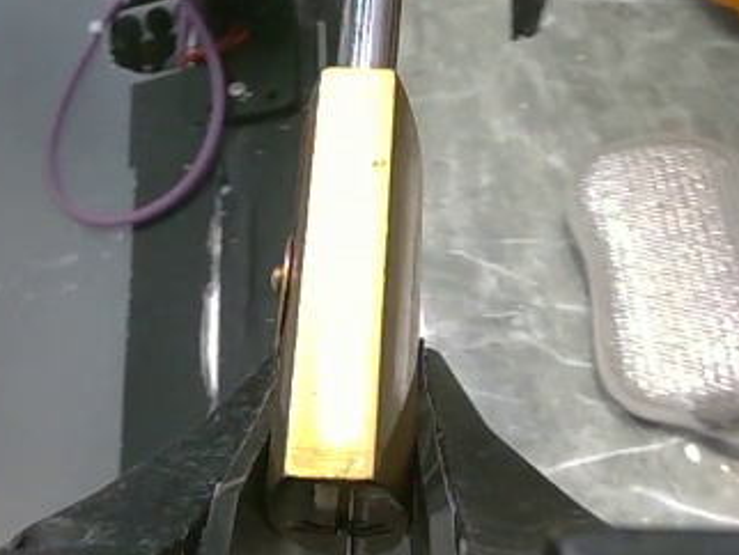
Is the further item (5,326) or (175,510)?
(5,326)

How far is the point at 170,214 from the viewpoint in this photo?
0.544 meters

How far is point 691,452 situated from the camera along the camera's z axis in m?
0.413

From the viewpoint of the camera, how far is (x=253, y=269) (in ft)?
1.687

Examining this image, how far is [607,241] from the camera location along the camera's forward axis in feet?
1.476

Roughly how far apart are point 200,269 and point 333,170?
43.5 centimetres

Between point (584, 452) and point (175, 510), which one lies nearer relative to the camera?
point (175, 510)

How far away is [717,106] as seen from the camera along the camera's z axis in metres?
0.481

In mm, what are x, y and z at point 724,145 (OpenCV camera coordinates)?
(182, -68, 458)

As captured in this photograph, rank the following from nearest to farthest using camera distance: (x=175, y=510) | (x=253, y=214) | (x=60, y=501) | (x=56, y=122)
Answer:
(x=175, y=510), (x=60, y=501), (x=253, y=214), (x=56, y=122)

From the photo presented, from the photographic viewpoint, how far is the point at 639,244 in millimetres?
444

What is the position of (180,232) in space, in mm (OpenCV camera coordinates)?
(-112, -27, 537)

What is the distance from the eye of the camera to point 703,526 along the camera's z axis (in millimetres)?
418

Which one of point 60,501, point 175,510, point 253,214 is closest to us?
point 175,510

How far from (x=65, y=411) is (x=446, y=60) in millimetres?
300

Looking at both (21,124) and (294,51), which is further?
(21,124)

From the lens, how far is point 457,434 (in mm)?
104

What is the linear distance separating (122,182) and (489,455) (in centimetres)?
50.3

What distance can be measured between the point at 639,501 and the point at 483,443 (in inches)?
13.34

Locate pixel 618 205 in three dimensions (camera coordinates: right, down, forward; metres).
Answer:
(0.126, -0.037, 0.455)

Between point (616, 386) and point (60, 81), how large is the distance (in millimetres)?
423

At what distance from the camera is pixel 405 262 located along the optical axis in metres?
0.097
